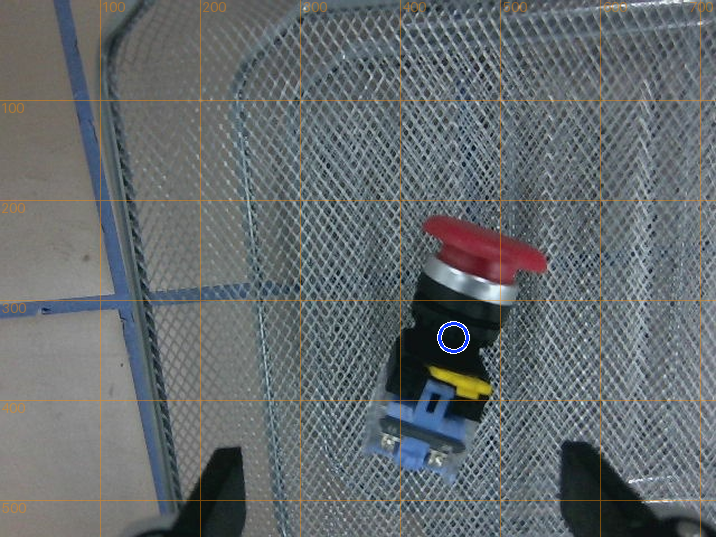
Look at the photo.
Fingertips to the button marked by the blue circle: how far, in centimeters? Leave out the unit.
5.3
